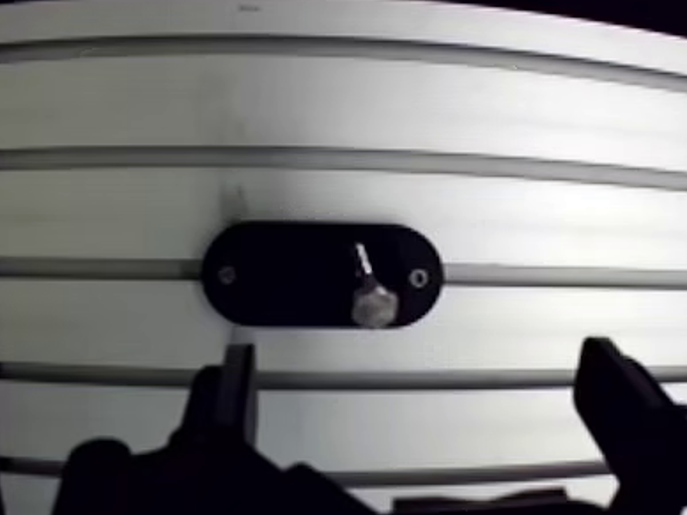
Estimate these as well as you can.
Input: the depth at the black oval holder plate at pixel (280, 276)?
Output: 285 mm
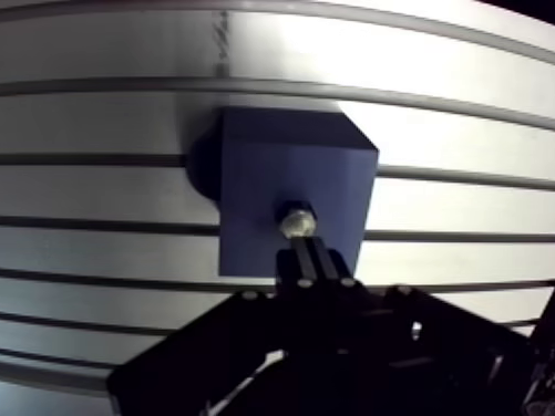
Input: the depth at the blue block at pixel (263, 188)?
Output: 199 mm
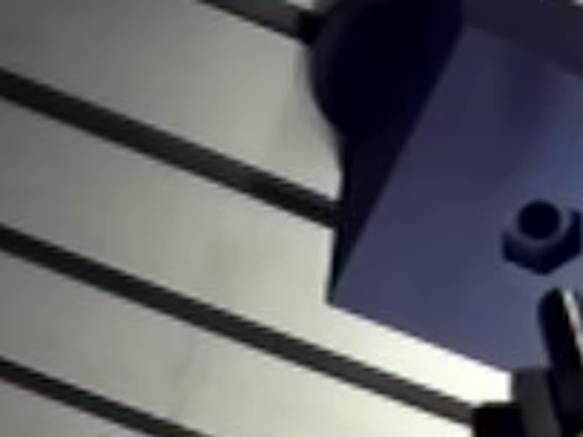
Input: the depth at the silver bolt at pixel (567, 337)?
Output: 182 mm
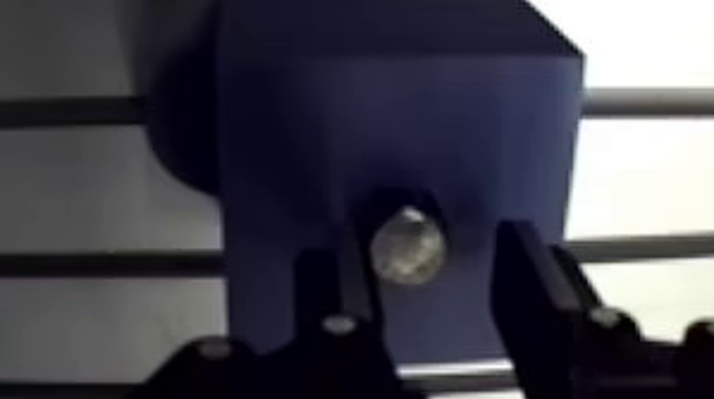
Input: the depth at the dark blue block at pixel (402, 118)?
Output: 180 mm
